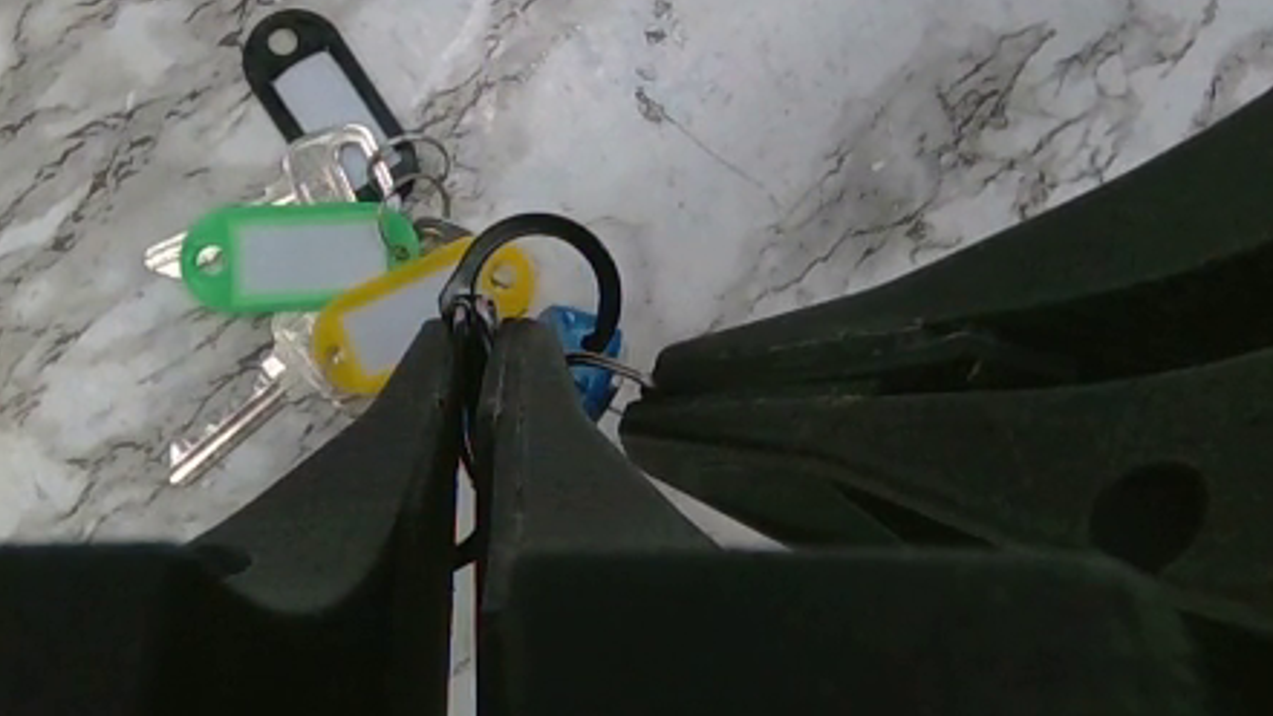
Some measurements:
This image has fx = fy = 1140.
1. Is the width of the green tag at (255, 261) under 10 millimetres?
nope
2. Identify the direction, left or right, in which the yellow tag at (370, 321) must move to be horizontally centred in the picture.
right
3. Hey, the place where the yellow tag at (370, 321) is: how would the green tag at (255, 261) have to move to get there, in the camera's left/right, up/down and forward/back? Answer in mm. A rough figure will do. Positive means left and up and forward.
[-23, -13, 2]
